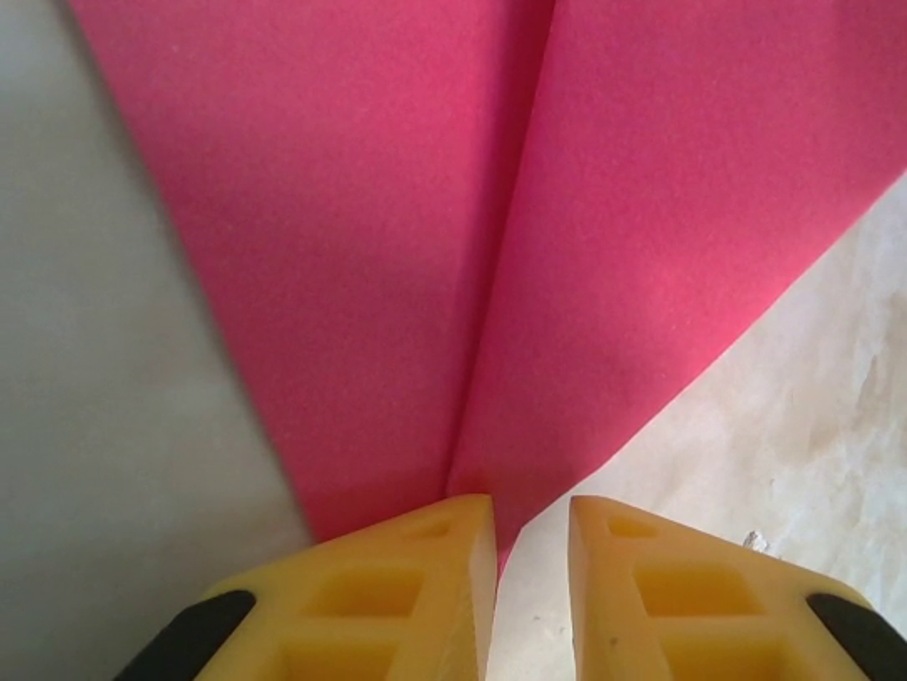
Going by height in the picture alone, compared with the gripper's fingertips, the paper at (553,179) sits higher.
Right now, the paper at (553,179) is 1.9 in from the gripper tips.
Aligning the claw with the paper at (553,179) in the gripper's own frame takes 0.1 in to the right and 1.9 in up.
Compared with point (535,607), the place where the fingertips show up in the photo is higher.
